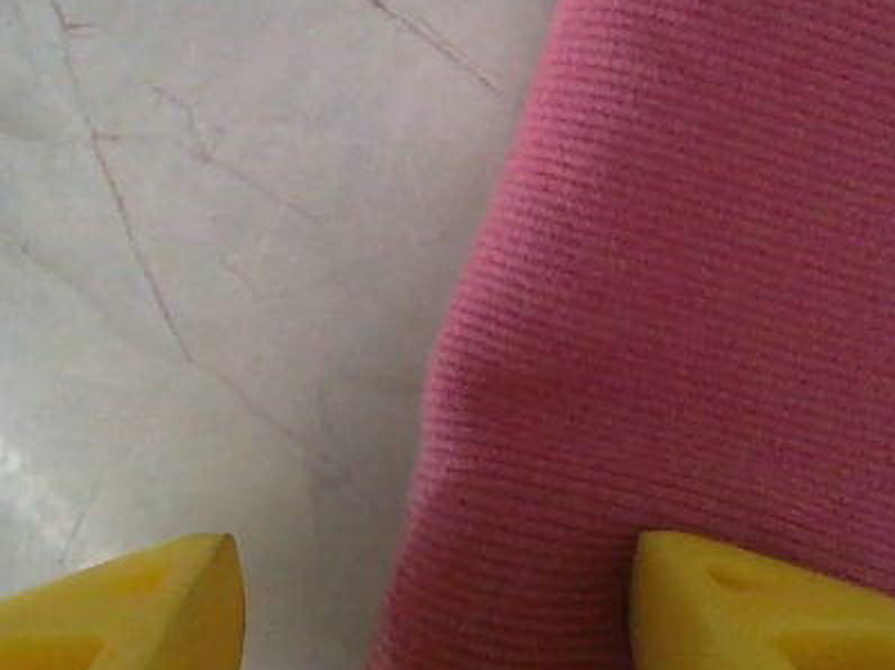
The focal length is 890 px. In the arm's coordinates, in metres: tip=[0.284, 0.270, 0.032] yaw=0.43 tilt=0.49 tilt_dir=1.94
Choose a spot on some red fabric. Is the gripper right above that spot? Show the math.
Red fabric: at (803, 295)
Spot straight below the gripper: (433, 562)
Error right in the picture ≈ 0.042 m
Error up in the picture ≈ 0.030 m
Picture right, in the arm's axes = (cos(yaw), sin(yaw)) = (cos(0.43), sin(0.43)) = (0.909, 0.417)
Picture up, in the arm's axes = (-sin(yaw), cos(yaw)) = (-0.417, 0.909)
Move = error right × picture right + error up × picture up = 0.042 × (0.909, 0.417) + 0.030 × (-0.417, 0.909) = (0.026, 0.045) m
Target = tip + move = (0.284, 0.270) + (0.026, 0.045) = (0.310, 0.315) m
Length of the move = √(0.026² + 0.045²) = 0.052 m
Lined up (within 0.02 m)? 0.052 ≥ 0.02, so no
